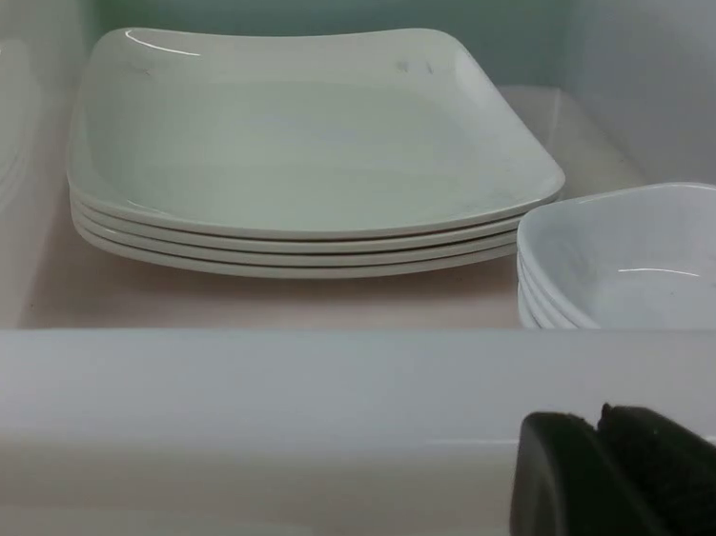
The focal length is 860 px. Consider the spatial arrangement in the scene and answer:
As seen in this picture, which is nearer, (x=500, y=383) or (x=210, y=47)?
(x=500, y=383)

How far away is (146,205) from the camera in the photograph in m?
0.40

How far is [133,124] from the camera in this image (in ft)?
1.55

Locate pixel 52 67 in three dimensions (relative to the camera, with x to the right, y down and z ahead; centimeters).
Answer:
(-16.2, -10.8, 44.5)

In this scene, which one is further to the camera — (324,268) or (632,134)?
(632,134)

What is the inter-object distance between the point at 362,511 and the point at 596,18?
0.49 m

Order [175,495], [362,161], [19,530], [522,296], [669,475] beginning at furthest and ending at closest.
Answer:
[362,161] → [522,296] → [19,530] → [175,495] → [669,475]

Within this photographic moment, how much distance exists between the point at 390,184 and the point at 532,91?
0.22 meters

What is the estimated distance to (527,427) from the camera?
0.12m

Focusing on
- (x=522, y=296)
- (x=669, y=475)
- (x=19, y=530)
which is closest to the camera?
(x=669, y=475)

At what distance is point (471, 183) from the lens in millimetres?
433

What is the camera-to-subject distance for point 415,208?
0.42m

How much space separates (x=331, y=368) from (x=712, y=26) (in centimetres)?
37.5

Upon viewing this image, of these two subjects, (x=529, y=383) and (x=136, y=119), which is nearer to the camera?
(x=529, y=383)

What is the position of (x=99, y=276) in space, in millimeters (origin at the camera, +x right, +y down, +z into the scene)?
(-121, 4, 394)

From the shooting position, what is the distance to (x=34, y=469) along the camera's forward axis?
0.444 ft

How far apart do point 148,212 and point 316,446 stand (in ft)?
0.79

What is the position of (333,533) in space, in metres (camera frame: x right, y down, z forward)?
(-0.004, 0.044, 0.143)

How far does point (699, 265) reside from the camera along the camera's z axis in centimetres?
37.8

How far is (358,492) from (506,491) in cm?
2.3

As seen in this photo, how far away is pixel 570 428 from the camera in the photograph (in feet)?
0.36

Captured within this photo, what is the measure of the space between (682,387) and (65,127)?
0.39 m

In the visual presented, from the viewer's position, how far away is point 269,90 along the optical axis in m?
0.53
